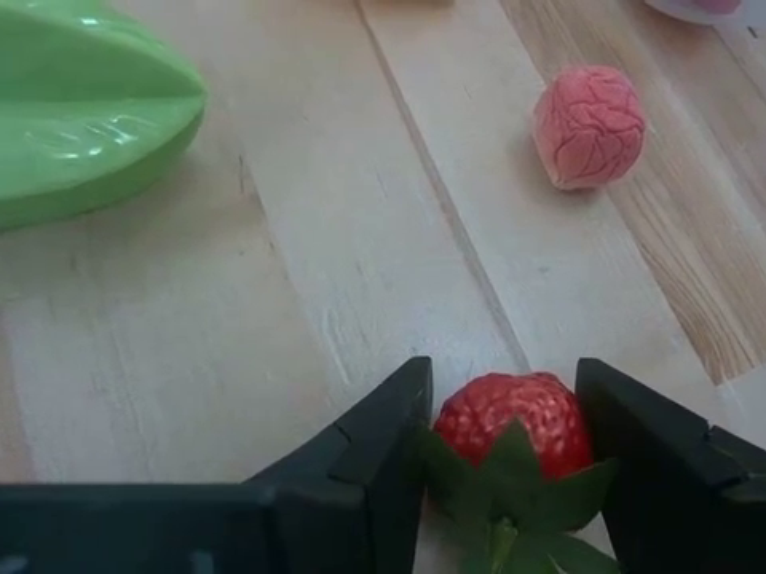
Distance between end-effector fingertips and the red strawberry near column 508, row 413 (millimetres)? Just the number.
22
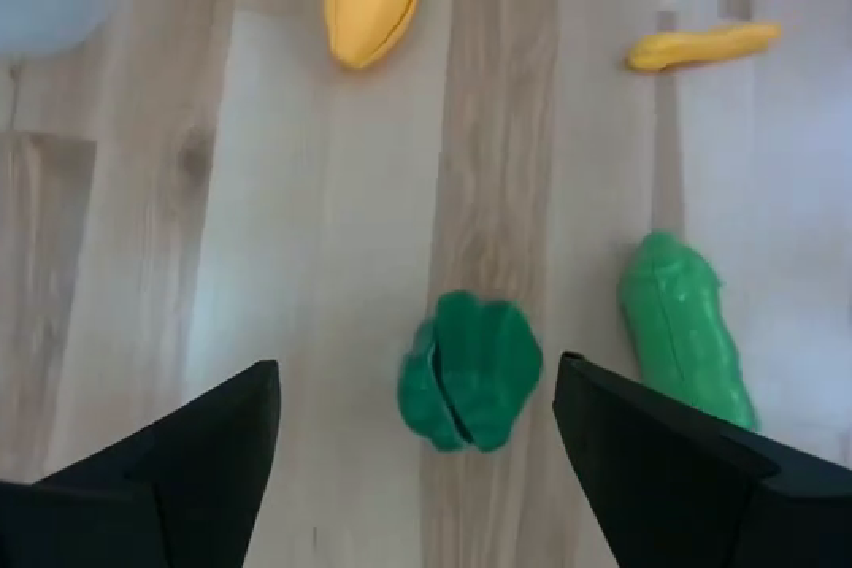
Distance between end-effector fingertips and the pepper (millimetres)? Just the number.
46
